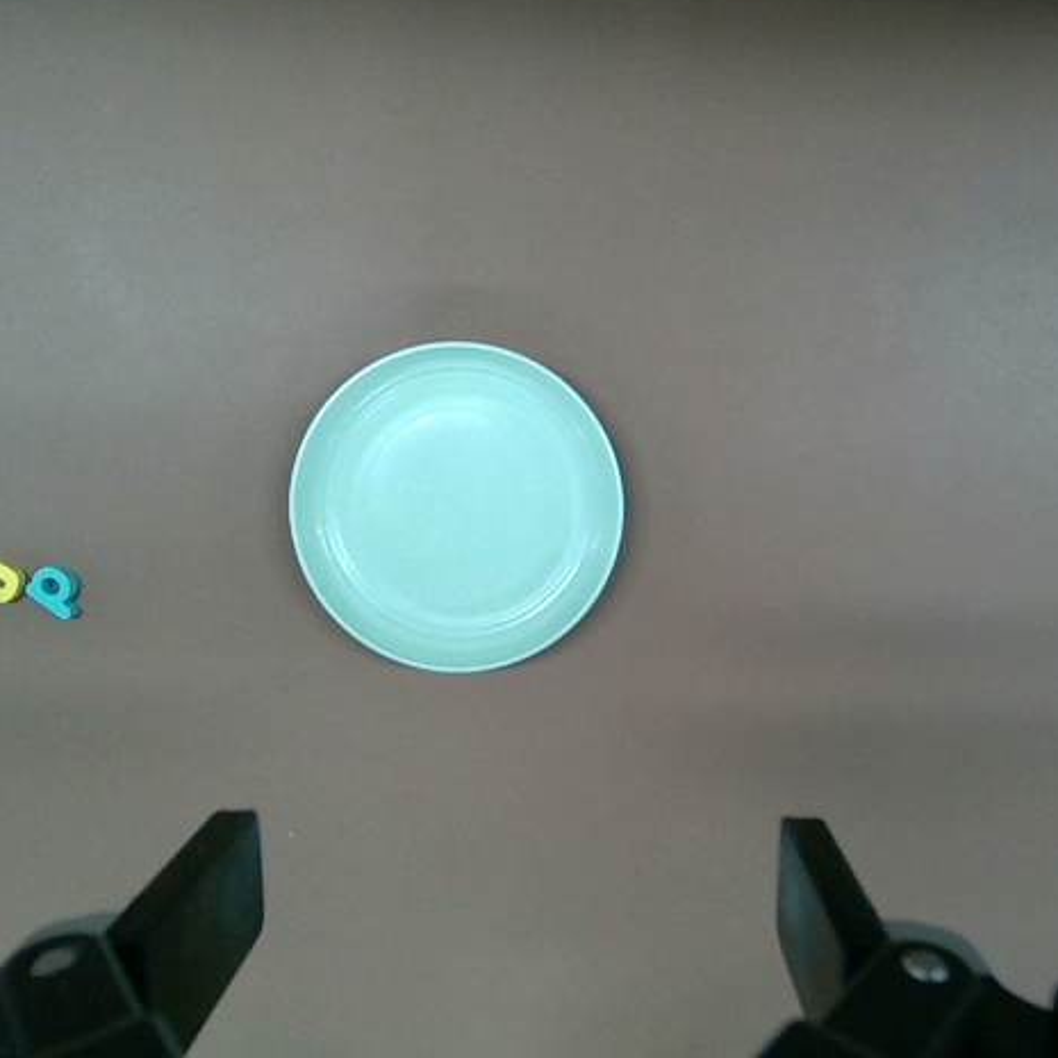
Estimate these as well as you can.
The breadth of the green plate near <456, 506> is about 20.1 centimeters.
